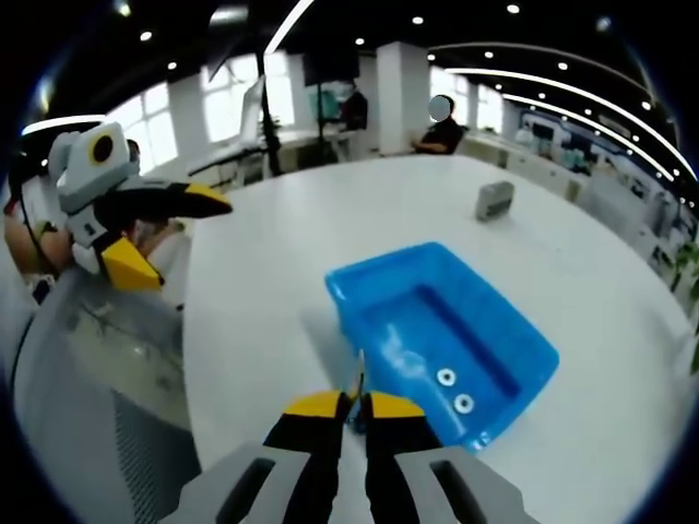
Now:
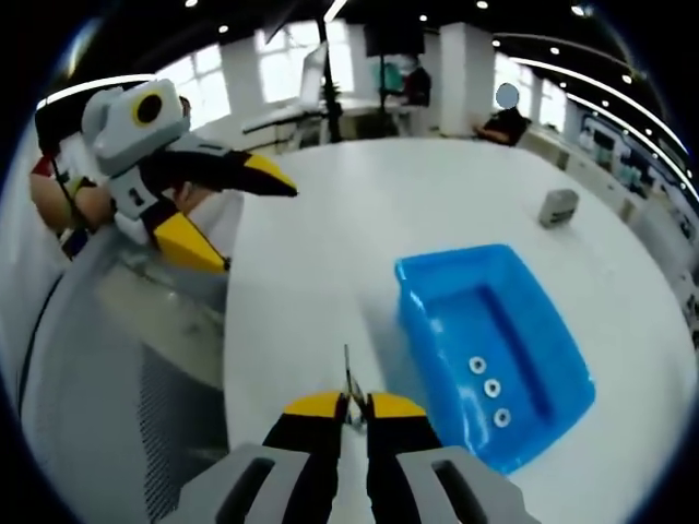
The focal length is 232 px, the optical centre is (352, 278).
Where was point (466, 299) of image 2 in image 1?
[407, 301]
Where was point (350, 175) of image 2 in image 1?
[288, 205]
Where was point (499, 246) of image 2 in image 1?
[430, 244]
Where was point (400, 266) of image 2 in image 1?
[332, 279]
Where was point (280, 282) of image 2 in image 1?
[229, 312]
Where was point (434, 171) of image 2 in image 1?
[369, 191]
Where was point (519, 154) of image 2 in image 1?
[455, 160]
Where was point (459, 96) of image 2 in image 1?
[395, 115]
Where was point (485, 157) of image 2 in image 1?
[420, 169]
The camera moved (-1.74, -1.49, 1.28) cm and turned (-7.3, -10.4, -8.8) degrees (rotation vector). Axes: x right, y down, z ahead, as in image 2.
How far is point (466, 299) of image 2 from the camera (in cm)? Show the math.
Match in image 1: (407, 301)
Lens distortion: too large to triangulate
Depth: about 20.9 cm
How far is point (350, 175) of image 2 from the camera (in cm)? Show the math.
Match in image 1: (288, 205)
Lens distortion: too large to triangulate
Depth: about 43.0 cm
